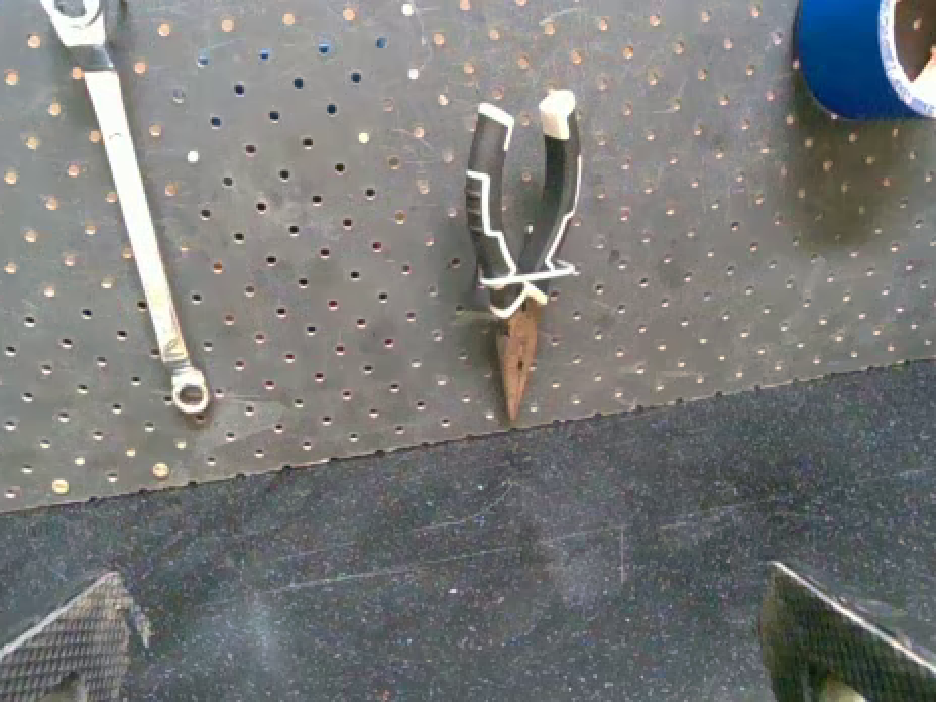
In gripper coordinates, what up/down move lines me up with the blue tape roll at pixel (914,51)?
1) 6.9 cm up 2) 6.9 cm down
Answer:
1
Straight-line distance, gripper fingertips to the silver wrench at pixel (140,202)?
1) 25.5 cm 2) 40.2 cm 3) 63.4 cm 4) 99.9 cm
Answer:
1
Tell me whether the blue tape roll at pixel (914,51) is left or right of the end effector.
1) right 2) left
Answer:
1
